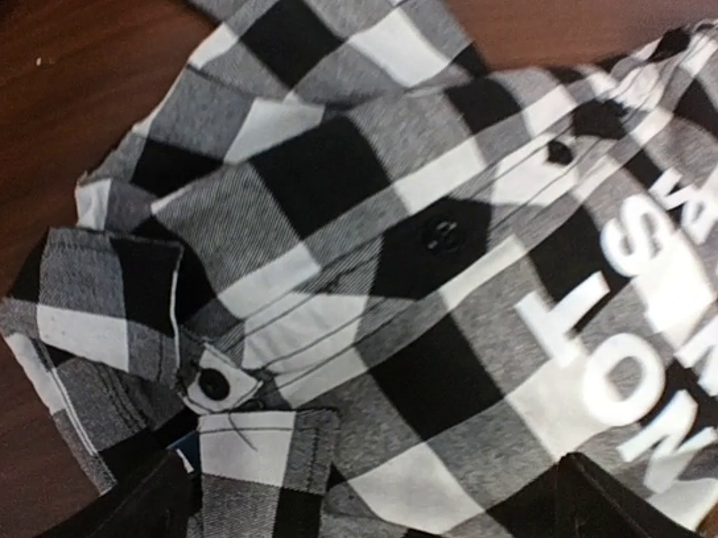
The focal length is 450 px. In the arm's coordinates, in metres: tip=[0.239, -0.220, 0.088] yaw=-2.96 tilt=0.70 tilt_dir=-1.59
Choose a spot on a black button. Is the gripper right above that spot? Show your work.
Black button: pixel (442, 234)
Spot straight below the gripper: (344, 443)
Error right in the picture ~ 0.031 m
Error up in the picture ~ 0.074 m
Picture right, in the arm's axes = (cos(yaw), sin(yaw)) = (cos(-2.96), sin(-2.96)) = (-0.984, -0.181)
Picture up, in the arm's axes = (-sin(yaw), cos(yaw)) = (0.181, -0.984)
Move = error right * picture right + error up * picture up = 0.031 * (-0.984, -0.181) + 0.074 * (0.181, -0.984) = (-0.017, -0.078) m
Target = tip + move = (0.239, -0.220) + (-0.017, -0.078) = (0.222, -0.298) m
Length of the move = sqrt((-0.017)**2 + (-0.078)**2) = 0.080 m
Lined up (within 0.02 m)? 0.080 >= 0.02, so no
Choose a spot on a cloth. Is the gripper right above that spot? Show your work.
Cloth: pixel (411, 276)
Spot straight below the gripper: (344, 443)
Error right in the picture ~ 0.020 m
Error up in the picture ~ 0.059 m
Picture right, in the arm's axes = (cos(yaw), sin(yaw)) = (cos(-2.96), sin(-2.96)) = (-0.984, -0.181)
Picture up, in the arm's axes = (-sin(yaw), cos(yaw)) = (0.181, -0.984)
Move = error right * picture right + error up * picture up = 0.020 * (-0.984, -0.181) + 0.059 * (0.181, -0.984) = (-0.009, -0.062) m
Target = tip + move = (0.239, -0.220) + (-0.009, -0.062) = (0.230, -0.282) m
Length of the move = sqrt((-0.009)**2 + (-0.062)**2) = 0.063 m
Lined up (within 0.02 m)? 0.063 >= 0.02, so no
